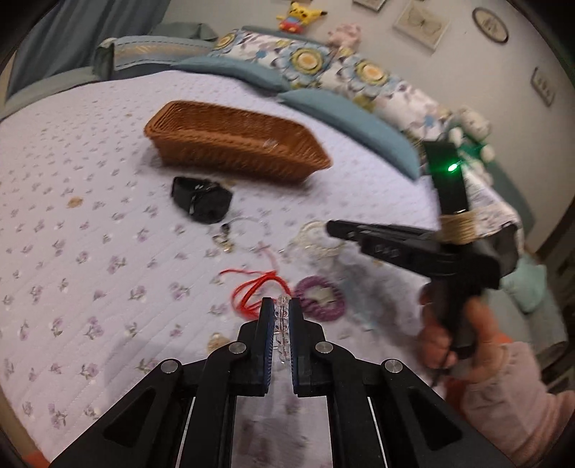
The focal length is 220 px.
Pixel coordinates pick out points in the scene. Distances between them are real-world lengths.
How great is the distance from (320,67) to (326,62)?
4.9 cm

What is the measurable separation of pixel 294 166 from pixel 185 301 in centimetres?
23.8

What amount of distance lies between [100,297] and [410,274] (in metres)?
0.38

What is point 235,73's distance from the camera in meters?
0.73

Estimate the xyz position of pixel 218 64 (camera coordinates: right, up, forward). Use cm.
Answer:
(-29.4, 82.5, 72.3)

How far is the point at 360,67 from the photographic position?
0.75 m

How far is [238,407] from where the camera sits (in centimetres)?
11.8

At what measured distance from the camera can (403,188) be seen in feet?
2.04

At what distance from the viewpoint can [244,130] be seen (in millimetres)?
398

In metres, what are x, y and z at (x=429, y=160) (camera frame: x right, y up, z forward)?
(0.106, 0.063, 0.127)

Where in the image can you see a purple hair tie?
(320, 297)

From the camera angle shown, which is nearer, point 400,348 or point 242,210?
point 400,348

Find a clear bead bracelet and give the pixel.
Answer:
[281,324]

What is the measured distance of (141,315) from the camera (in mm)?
136

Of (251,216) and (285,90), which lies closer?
(251,216)

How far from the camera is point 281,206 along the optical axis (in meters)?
0.30

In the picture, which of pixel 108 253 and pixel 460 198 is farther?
pixel 108 253

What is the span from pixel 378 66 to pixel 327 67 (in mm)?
256

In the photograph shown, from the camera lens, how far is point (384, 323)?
0.704 ft
